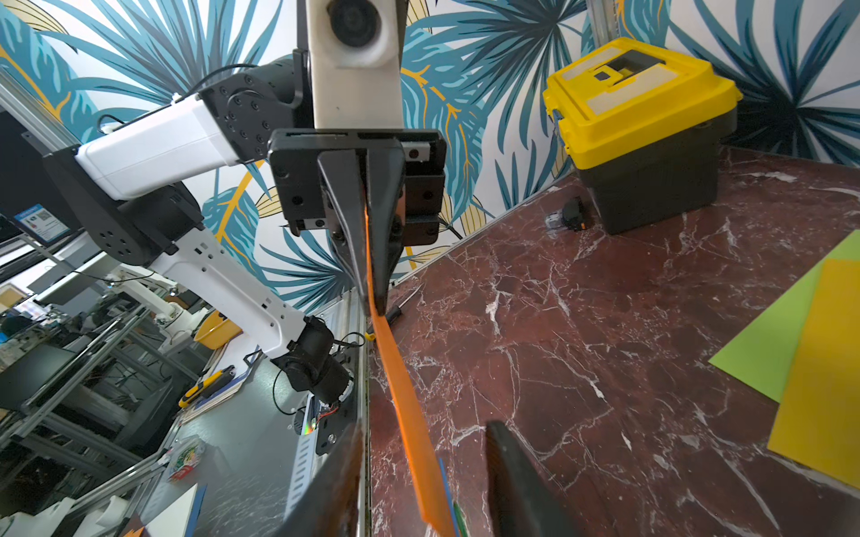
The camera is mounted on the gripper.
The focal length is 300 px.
**Question:** Must the end effector translate rightward to align with the lime green document?
**Answer:** Yes

**Question:** Distance the end effector must still advance to come level with the lime green document? [millimetres]
**Answer:** About 161 mm

